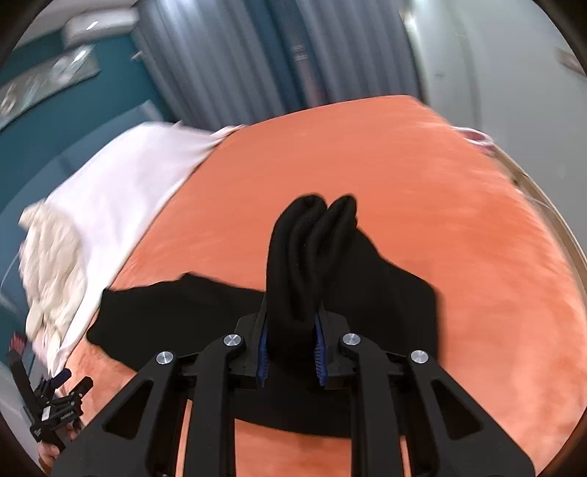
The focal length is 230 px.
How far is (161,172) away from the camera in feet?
2.827

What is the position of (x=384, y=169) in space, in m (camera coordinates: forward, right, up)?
(0.553, 0.250, 0.187)

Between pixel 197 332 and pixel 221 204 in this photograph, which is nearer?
pixel 197 332

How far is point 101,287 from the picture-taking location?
21.60 inches

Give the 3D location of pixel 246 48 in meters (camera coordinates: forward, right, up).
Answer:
(1.350, -0.374, 1.583)

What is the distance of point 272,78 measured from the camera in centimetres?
153.1

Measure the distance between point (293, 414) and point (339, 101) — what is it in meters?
1.952

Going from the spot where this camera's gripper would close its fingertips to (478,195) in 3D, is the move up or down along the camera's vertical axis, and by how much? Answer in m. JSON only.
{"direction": "up", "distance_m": 0.135}

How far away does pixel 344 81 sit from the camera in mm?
1445

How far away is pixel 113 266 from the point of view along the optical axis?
595mm

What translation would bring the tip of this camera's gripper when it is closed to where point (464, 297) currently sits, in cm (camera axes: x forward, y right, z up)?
(12.7, 25.5, -4.9)

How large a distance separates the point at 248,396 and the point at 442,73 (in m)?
2.621

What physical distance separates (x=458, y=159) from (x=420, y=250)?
39.1cm

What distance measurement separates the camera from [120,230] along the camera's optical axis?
0.655 meters

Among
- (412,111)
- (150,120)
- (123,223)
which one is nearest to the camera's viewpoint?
(123,223)

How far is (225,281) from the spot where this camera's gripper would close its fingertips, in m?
0.335

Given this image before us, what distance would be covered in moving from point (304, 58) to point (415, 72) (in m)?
0.898

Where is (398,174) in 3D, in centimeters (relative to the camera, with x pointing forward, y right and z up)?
(51.9, 27.5, 16.7)

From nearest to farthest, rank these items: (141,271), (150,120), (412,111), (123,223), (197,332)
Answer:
(197,332)
(141,271)
(123,223)
(412,111)
(150,120)

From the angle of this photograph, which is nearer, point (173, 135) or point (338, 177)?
point (338, 177)

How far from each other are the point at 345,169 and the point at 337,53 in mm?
1423

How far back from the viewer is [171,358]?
0.067 meters

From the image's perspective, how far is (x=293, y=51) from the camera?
133.3 cm

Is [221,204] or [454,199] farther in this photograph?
[221,204]

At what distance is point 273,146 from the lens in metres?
0.960

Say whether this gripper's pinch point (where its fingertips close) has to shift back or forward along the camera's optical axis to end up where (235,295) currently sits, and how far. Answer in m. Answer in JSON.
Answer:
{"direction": "forward", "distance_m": 0.249}

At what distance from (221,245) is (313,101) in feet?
5.327
